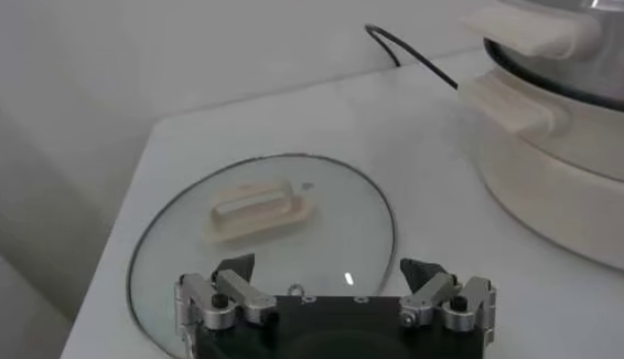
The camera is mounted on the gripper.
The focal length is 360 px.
Operator: i need the depth for the point at [23, 118]
Give it in cm. Round it.
Robot: 61 cm
Operator: i need the depth for the point at [411, 161]
Give it in cm. Round it.
Robot: 45 cm
Operator: i need the depth for the point at [118, 199]
Give it in cm. Round it.
Robot: 74 cm
Operator: i need the depth for the point at [480, 60]
Give it in cm. Round it.
Robot: 65 cm
Operator: i need the depth for the point at [510, 289]
Give it in cm. Round it.
Robot: 30 cm
Operator: i need the depth for the point at [366, 222]
Give it in cm. Round it.
Robot: 38 cm
